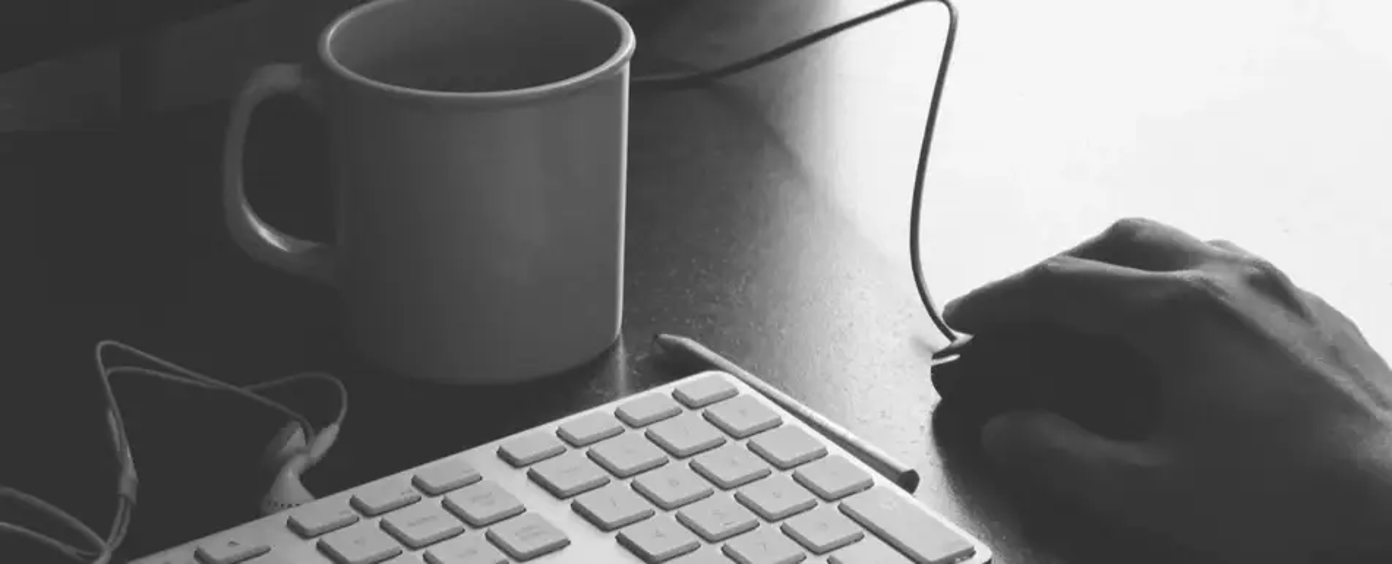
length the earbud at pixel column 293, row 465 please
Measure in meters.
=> about 0.029 meters
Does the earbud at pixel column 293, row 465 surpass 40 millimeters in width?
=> no
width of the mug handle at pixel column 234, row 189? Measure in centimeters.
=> about 3.4 centimeters
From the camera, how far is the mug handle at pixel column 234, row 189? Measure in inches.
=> about 29.0 inches
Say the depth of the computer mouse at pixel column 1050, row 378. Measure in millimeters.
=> about 733 millimeters
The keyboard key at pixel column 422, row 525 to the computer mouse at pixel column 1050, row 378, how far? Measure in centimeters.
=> about 17.9 centimeters
